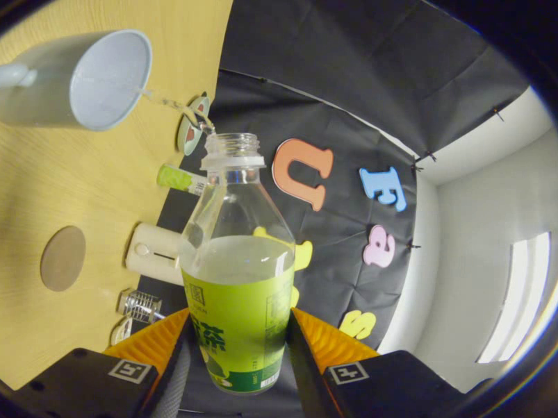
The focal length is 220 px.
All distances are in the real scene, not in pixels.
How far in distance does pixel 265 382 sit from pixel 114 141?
0.436 metres

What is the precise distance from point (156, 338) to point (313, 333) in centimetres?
8.2

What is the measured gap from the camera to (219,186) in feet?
0.335

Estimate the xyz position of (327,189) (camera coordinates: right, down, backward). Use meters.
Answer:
(0.227, -0.102, -1.020)

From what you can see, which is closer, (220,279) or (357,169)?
(220,279)

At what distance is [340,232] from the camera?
1.005m

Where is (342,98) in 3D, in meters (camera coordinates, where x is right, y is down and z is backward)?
(0.361, -0.665, -1.012)

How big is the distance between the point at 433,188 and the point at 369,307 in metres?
1.178

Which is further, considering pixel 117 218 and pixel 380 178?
pixel 380 178

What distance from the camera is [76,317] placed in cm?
25.5

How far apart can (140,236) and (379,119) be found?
4.295 ft

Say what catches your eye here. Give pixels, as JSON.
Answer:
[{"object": "round disc", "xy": [190, 132]}]

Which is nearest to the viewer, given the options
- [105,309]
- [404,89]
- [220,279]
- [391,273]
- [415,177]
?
[220,279]

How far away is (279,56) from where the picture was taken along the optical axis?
794 mm

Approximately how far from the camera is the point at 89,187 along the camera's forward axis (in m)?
0.264

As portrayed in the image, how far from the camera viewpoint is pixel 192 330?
104 millimetres

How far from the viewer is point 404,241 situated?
1.162m

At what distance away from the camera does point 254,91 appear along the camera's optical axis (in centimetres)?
93.8
